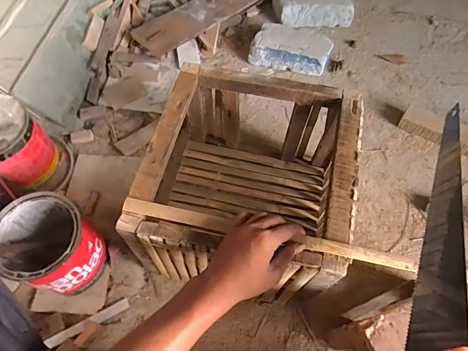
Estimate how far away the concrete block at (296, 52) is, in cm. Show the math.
Opposite edges: (251, 42), (330, 56)
Actual span ~ 21.9 cm
Span in the image = sqrt((330 - 251)**2 + (56 - 42)**2) = 80 px
Focal length ~ 350 px
Depth = focal length * actual span / span in the image = 350 * 21.9 / 80 = 95.8 cm
